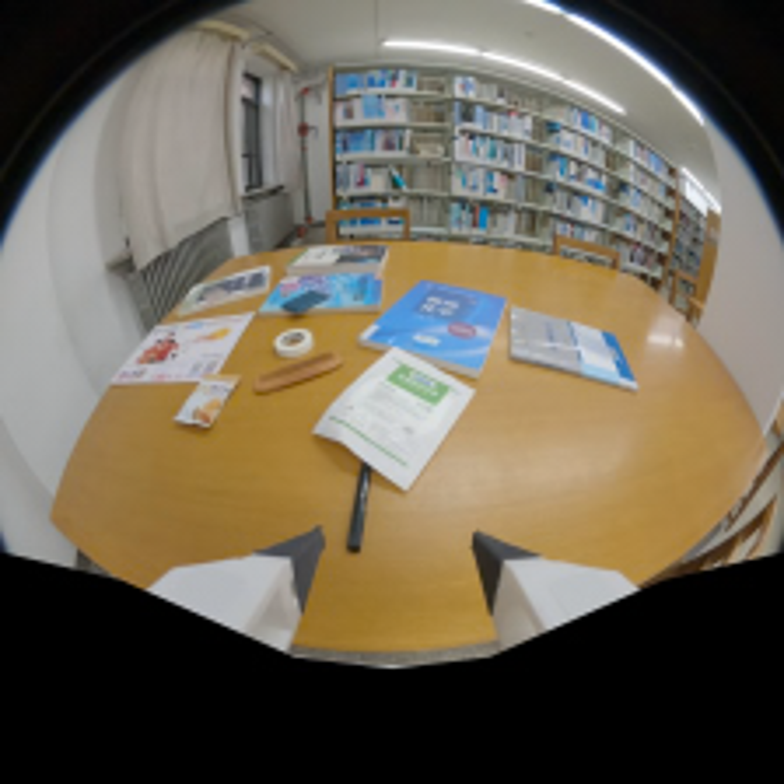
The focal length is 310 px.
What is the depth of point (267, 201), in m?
2.988
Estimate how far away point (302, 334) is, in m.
0.499
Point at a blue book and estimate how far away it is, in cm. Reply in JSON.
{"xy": [453, 327], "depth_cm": 51.4}
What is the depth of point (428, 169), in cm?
211.3
